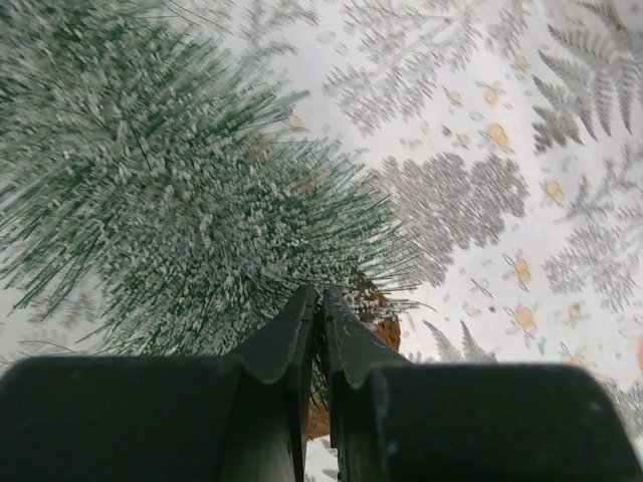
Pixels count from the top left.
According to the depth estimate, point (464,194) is 10 inches from the camera.
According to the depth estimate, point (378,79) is 10 inches from the camera.
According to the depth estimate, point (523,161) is 11 inches from the camera.
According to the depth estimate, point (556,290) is 11 inches from the camera.
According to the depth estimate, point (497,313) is 11 inches from the camera.
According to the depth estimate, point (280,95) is 9 inches from the camera.
